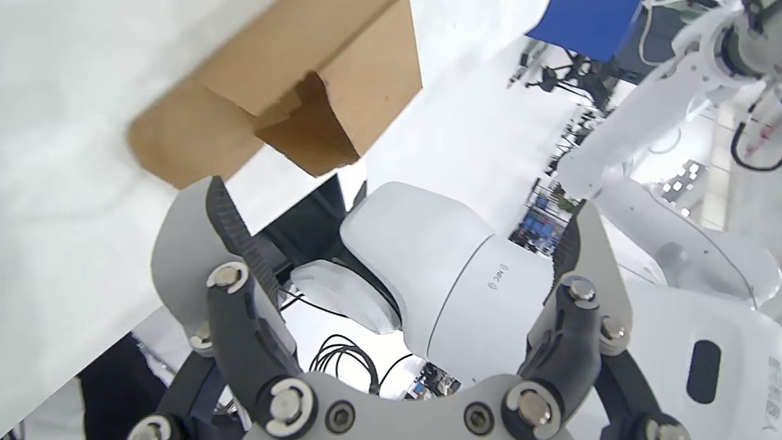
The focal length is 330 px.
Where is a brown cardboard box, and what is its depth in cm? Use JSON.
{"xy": [318, 76], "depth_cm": 17.0}
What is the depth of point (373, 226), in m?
0.48
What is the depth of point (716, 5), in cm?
168.1
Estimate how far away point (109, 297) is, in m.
0.21
